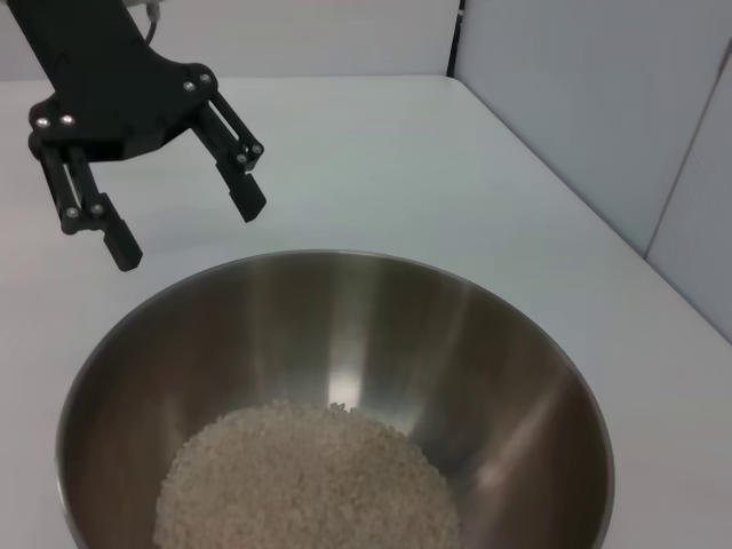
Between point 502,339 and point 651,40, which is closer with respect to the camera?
point 502,339

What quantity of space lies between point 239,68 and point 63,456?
2.042 ft

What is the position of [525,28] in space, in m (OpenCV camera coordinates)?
(0.156, -0.255, 0.717)

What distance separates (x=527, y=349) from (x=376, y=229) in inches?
9.89

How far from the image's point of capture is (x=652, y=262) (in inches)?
22.21

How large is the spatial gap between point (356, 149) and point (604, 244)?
9.82 inches

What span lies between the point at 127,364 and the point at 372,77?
600 millimetres

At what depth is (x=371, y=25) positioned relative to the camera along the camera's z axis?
82.3 cm

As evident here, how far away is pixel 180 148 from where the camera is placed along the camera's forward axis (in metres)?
0.636

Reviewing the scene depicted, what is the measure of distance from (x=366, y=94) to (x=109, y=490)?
0.589 meters

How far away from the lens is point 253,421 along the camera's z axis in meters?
0.365

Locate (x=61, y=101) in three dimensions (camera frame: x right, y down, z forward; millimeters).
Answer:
(-134, -75, 300)

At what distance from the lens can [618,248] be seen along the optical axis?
1.896 ft

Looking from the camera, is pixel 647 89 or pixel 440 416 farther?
pixel 647 89

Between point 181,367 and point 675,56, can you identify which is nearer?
point 181,367

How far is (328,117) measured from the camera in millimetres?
728

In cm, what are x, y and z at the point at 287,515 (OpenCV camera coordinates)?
(-4.1, 11.3, 32.8)

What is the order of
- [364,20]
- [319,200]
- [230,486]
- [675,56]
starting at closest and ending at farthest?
[230,486]
[675,56]
[319,200]
[364,20]

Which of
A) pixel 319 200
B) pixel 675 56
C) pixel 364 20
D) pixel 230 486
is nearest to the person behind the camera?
pixel 230 486

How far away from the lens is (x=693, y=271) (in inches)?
20.52

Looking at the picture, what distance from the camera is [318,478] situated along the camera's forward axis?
34.5cm

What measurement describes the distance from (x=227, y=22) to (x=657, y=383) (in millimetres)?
583

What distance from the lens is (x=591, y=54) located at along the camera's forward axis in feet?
2.003
